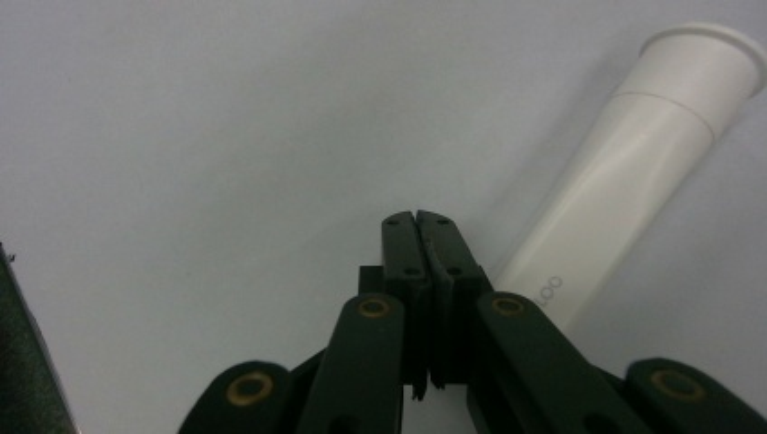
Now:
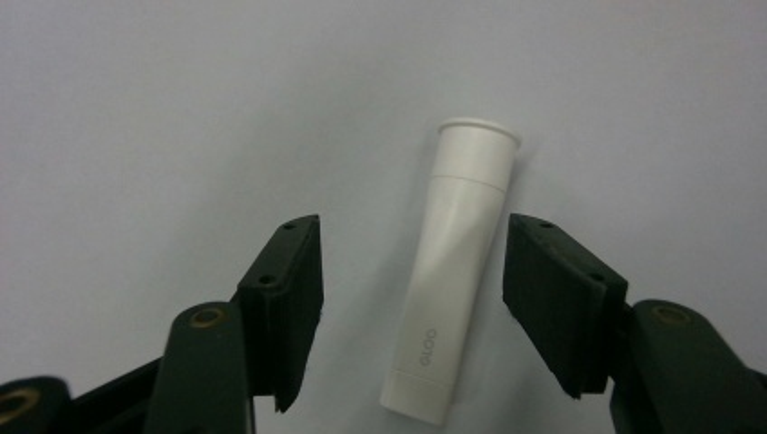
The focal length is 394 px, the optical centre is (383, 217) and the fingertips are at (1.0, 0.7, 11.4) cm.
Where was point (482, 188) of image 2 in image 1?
[692, 121]
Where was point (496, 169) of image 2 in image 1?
[720, 102]
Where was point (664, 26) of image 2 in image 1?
out of view
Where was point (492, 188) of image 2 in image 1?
[705, 127]
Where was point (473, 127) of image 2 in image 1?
[715, 39]
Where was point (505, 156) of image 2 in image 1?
[739, 90]
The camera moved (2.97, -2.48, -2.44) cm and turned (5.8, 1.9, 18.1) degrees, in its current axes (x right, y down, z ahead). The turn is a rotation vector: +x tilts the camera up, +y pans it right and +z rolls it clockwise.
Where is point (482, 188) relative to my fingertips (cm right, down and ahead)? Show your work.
Same point in image 1: (692, 121)
Lens distortion: small
With the camera's turn undone = (692, 121) rotated by (-5.8, -1.9, -18.1) degrees = (627, 80)
Parallax in x = 627 - 482 = 145 px
Pixels from centre = 627 - 383 = 244 px
Depth = (focal length * move right - pixels from centre * move ahead) / parallax = (394 * 2.97 - 244 * (-2.44)) / 145 = (1170.18 - (-595.36)) / 145 = 1765.54 / 145 = 12.2 cm
Right of the camera = (x - centre x) * depth / focal length = (482 - 383) * 12.2 / 394 = 3.1 cm
Down from the camera = (y - centre y) * depth / focal length = (188 - 217) * 12.2 / 394 = -0.9 cm
Offset = (right, down, depth) - fingertips = (3.1, -0.9, 12.2) - (1.0, 0.7, 11.4) = (2.1, -1.6, 0.8) cm
Between the fingers? maybe
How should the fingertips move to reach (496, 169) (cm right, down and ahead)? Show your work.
Same point in image 1: (720, 102)
Lens distortion: small
With the camera's turn undone = (720, 102) rotated by (-5.8, -1.9, -18.1) degrees = (644, 56)
Parallax in x = 644 - 496 = 148 px
Pixels from centre = 644 - 383 = 261 px
Depth = (focal length * move right - pixels from centre * move ahead) / parallax = (394 * 2.97 - 261 * (-2.44)) / 148 = (1170.18 - (-636.84)) / 148 = 1807.02 / 148 = 12.2 cm
Right of the camera = (x - centre x) * depth / focal length = (496 - 383) * 12.2 / 394 = 3.5 cm
Down from the camera = (y - centre y) * depth / focal length = (169 - 217) * 12.2 / 394 = -1.5 cm
Offset = (right, down, depth) - fingertips = (3.5, -1.5, 12.2) - (1.0, 0.7, 11.4) = (2.5, -2.2, 0.8) cm
Between the fingers? no
